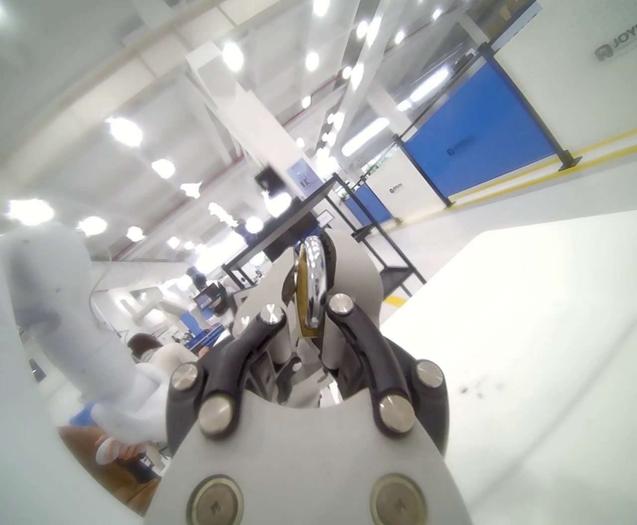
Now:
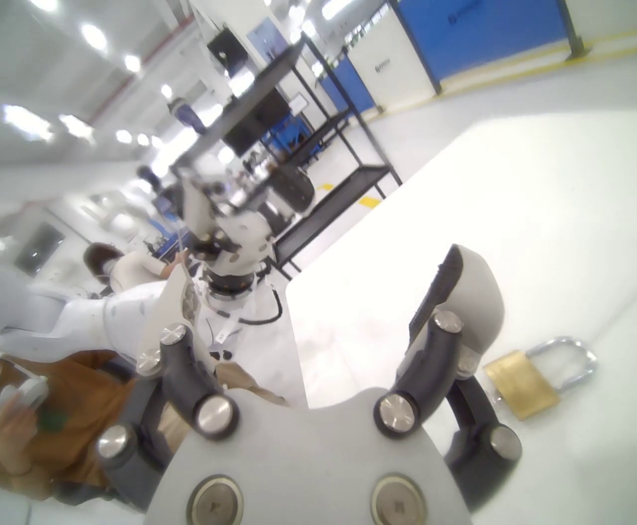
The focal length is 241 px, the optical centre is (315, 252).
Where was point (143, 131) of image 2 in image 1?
[191, 239]
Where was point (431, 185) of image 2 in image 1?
[453, 283]
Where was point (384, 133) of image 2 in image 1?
[404, 240]
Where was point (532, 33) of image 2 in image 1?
[521, 154]
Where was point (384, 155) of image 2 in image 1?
[406, 258]
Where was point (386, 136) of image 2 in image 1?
[406, 242]
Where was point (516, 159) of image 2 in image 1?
[519, 261]
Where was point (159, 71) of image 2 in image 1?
[212, 194]
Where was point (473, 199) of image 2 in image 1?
[490, 293]
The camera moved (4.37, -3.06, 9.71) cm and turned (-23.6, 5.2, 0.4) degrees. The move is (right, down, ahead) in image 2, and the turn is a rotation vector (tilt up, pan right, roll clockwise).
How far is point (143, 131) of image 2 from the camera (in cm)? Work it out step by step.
In image 1: (191, 239)
Lens distortion: too large to triangulate
Depth by eye ~ 447.9 cm
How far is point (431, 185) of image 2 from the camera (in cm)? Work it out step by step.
In image 1: (453, 283)
Lens distortion: small
Without the rotation = (453, 283) rotated by (23.6, -5.2, -0.4) degrees = (429, 182)
Disparity in y = 182 - 185 = -3 px, too small to triangulate
Depth by eye ~ 47.1 cm
